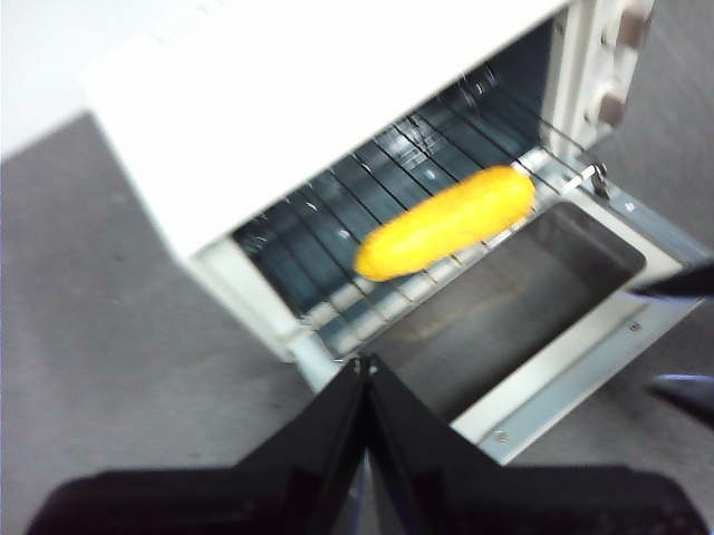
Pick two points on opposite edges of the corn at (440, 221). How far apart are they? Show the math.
True size: about 4.5 cm
Edges: (428, 198), (457, 251)
Apparent size = sqrt((457 - 428)^2 + (251 - 198)^2) = 60 px
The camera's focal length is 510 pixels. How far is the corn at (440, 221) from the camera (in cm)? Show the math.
Distance from the camera = focal length * true size / apparent size = 510 * 4.5 / 60 = 38.2 cm
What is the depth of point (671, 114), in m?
0.49
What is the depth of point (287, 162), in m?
0.28
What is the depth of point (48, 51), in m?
0.62
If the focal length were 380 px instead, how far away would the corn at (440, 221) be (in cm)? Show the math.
Distance from the camera = focal length * true size / apparent size = 380 * 4.5 / 60 = 28.5 cm
